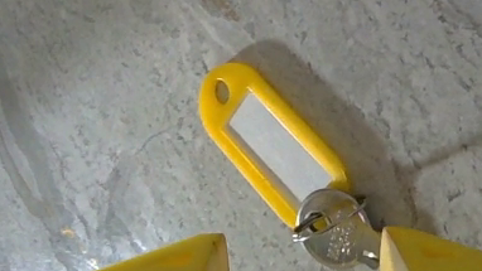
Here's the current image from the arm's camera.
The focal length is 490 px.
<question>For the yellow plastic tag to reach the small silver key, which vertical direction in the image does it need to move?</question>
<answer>down</answer>
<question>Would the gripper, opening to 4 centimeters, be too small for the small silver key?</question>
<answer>No</answer>
